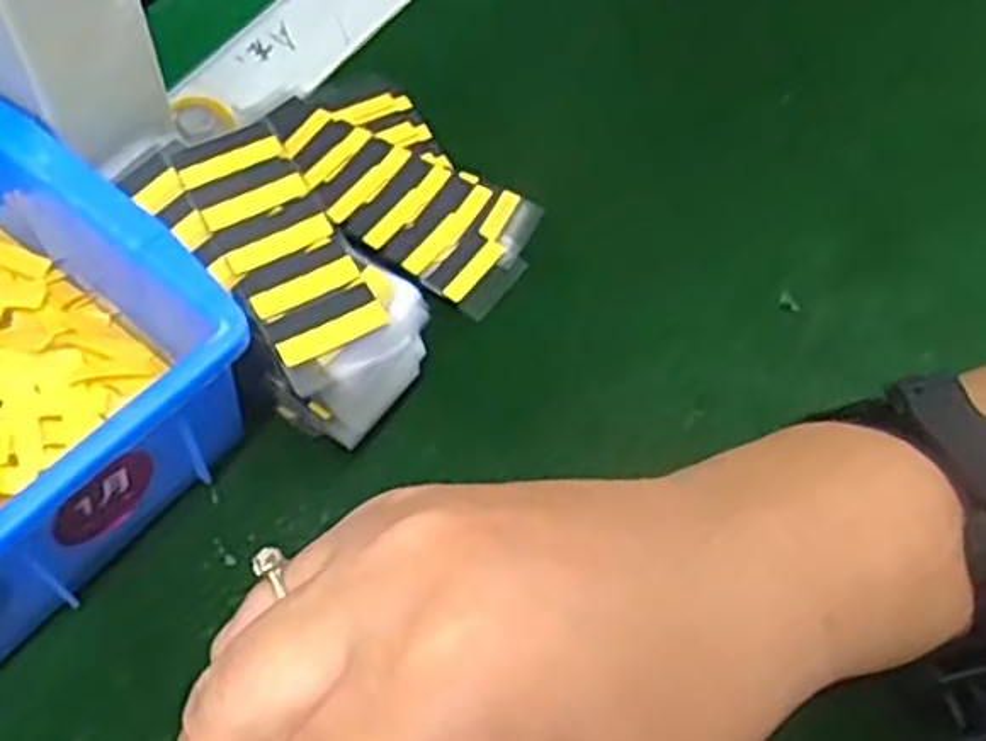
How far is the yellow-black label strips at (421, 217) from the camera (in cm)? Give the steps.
Opposite edges: (291, 98), (514, 285)
Physical size ≈ 10.1 cm
Apparent size = √((514 − 291)² + (285 − 98)²) = 291 px
Focal length ≈ 990 px
Distance from the camera = focal length × physical size ÷ apparent size = 990 × 10.1 ÷ 291 = 34.4 cm
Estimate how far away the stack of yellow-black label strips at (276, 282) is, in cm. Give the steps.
Opposite edges: (153, 143), (393, 404)
Physical size ≈ 10.5 cm
Apparent size = √((393 − 153)² + (404 − 143)²) = 355 px
Distance from the camera = focal length × physical size ÷ apparent size = 990 × 10.5 ÷ 355 = 29.3 cm
